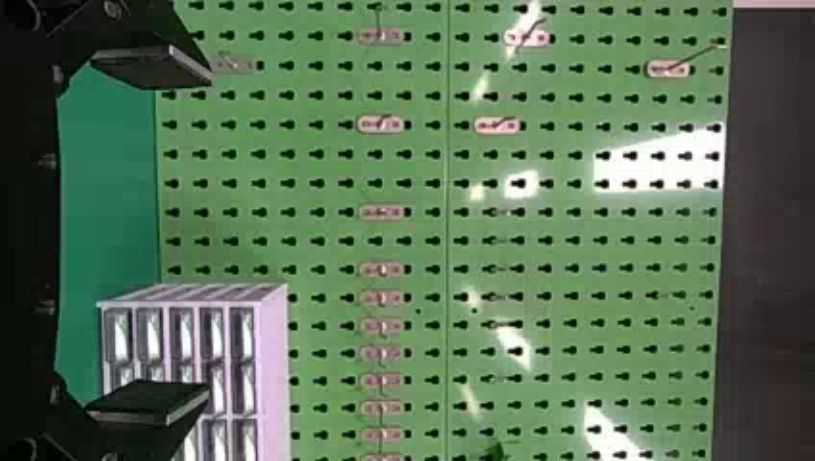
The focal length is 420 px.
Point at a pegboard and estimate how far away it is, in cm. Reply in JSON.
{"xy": [577, 239], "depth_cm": 74.4}
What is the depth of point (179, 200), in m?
0.709
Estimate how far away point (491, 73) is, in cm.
71.0
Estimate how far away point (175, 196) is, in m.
0.708
